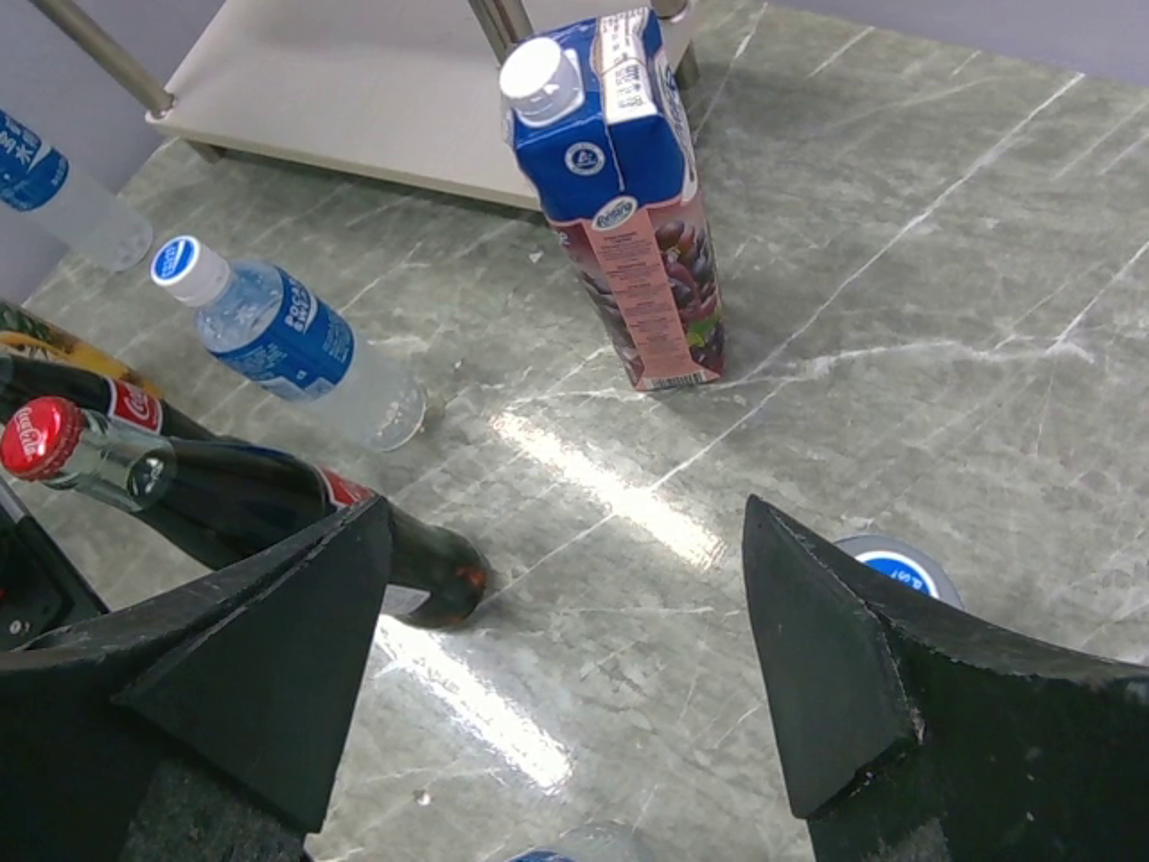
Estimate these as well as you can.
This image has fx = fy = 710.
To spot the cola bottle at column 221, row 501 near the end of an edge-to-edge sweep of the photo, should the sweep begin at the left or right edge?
right
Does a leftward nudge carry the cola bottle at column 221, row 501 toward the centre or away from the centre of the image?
away from the centre
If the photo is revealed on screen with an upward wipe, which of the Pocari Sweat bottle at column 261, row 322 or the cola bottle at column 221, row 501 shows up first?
the cola bottle
